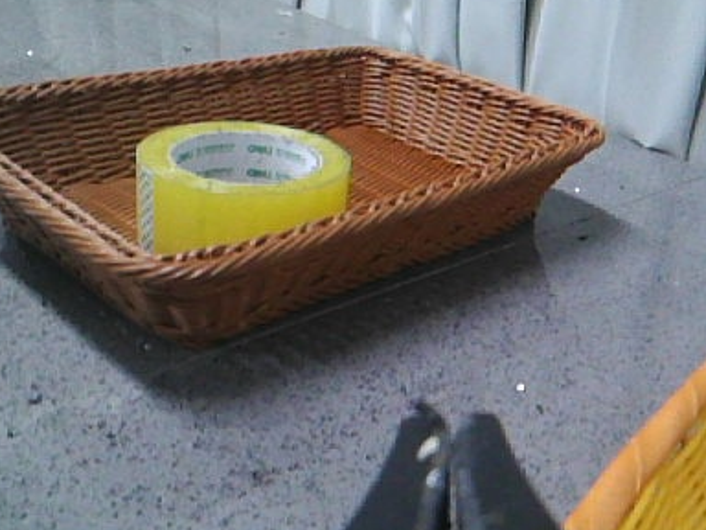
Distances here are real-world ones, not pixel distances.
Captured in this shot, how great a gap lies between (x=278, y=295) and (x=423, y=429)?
331 millimetres

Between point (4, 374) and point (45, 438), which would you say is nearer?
point (45, 438)

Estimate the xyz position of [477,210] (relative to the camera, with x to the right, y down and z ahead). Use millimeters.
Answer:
(70, -31, 503)

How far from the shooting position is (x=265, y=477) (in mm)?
357

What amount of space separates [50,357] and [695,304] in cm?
34.3

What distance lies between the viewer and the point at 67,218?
1.299ft

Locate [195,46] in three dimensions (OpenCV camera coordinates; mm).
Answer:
(-152, -212, 891)

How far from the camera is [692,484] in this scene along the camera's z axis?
11.71 inches

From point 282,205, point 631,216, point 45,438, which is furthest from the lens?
point 631,216

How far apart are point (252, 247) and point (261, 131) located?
0.497ft

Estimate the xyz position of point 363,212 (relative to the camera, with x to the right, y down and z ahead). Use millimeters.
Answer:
(5, -25, 429)

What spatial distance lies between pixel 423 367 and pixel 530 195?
156 millimetres

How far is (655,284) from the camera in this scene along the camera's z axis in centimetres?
52.3

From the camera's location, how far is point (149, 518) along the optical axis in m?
0.336

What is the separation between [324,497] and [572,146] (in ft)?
0.895

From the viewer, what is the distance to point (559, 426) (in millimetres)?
398

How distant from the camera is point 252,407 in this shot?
396 mm

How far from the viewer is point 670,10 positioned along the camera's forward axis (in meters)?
0.689

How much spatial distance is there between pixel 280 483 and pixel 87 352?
12.4 cm

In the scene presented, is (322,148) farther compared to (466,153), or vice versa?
(466,153)

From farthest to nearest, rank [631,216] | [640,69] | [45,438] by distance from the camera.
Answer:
[640,69], [631,216], [45,438]

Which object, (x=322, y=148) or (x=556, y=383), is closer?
(x=556, y=383)

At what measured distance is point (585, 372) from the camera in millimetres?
436
